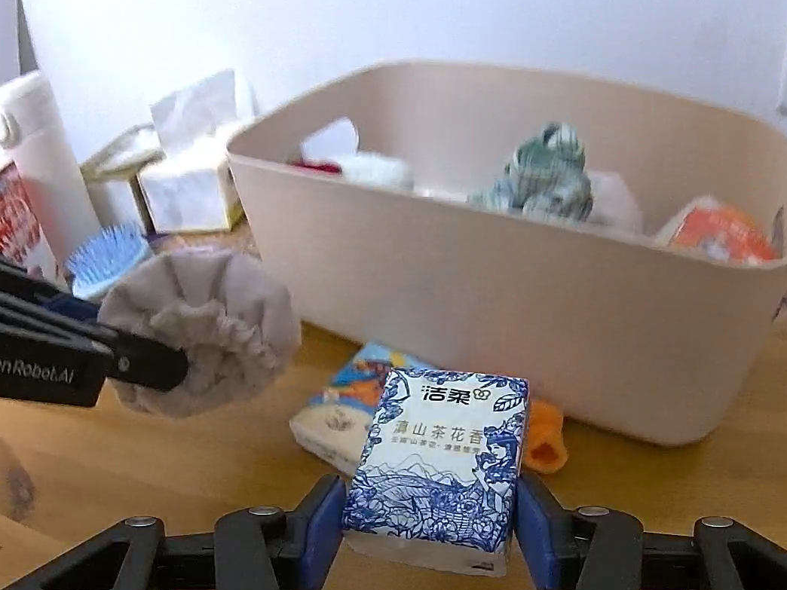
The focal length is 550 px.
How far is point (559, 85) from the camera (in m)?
0.334
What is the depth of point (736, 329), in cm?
18.2
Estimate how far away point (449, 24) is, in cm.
39.9
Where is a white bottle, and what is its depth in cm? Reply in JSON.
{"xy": [33, 160], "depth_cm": 31.7}
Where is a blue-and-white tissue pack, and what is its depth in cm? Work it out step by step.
Location: (441, 458)
Edges: (360, 457), (517, 480)
Size in the image = sqrt((517 - 360)^2 + (480 - 457)^2) = 159 px
True size: about 3.6 cm
Distance = focal length * true size / size in the image = 550 * 3.6 / 159 = 12.5 cm
